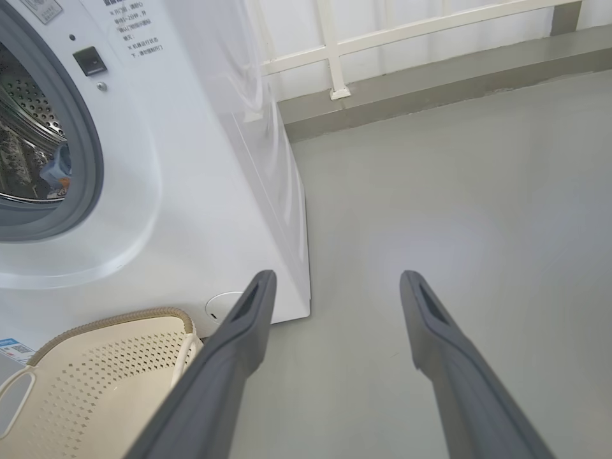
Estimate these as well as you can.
(1) Does the spot at pixel x=257, y=419 fall at a range of less than 27 inches from the camera?
(A) Yes (B) No
Solution: (A)
(2) need distance the spot at pixel x=41, y=55 to the floor @ x=525, y=222
(A) 26.9 inches (B) 12.4 inches
Solution: (A)
(3) I need to know: is the floor @ x=525, y=222 nearer the camera than the spot at pixel x=435, y=117 is?
(A) Yes (B) No
Solution: (A)
(4) how far apart the spot at pixel x=319, y=357 and the spot at pixel x=407, y=413
(A) 1.2 inches (B) 2.6 inches (C) 11.7 inches (D) 5.6 inches
Solution: (D)
(5) I need to know which is nearer the camera, the spot at pixel x=41, y=55 or the spot at pixel x=313, y=266.
(A) the spot at pixel x=41, y=55 (B) the spot at pixel x=313, y=266
Solution: (A)
(6) From the spot at pixel x=313, y=266, how far is the spot at pixel x=435, y=117?
(A) 23.1 inches (B) 12.8 inches
Solution: (A)
(7) Which is the far one, the spot at pixel x=319, y=357 or the spot at pixel x=149, y=204?
(A) the spot at pixel x=319, y=357 (B) the spot at pixel x=149, y=204
Solution: (A)
(8) What distance separates the spot at pixel x=407, y=413 from the camera?
(A) 50.4 inches (B) 14.8 inches (C) 27.3 inches (D) 8.0 inches
Solution: (B)
